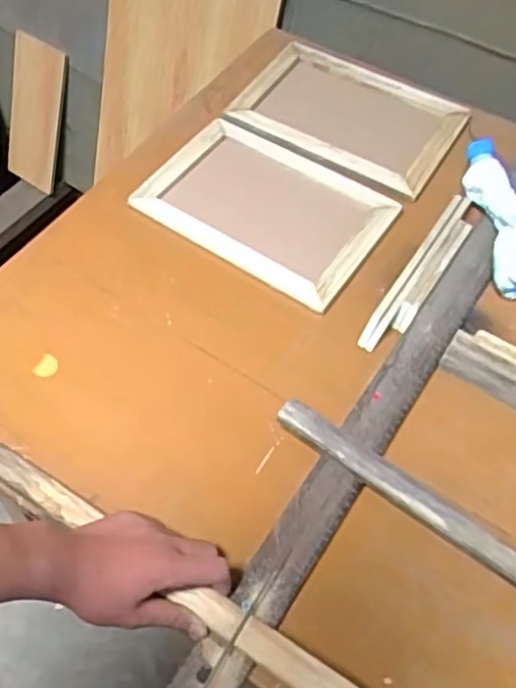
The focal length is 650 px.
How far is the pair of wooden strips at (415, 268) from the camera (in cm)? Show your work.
Edges: (470, 203), (368, 352)
Real size ~ 21.6 cm
Size in the image = sqrt((470 - 368)**2 + (352 - 203)**2) = 181 px
Depth = focal length * real size / size in the image = 650 * 21.6 / 181 = 77.6 cm
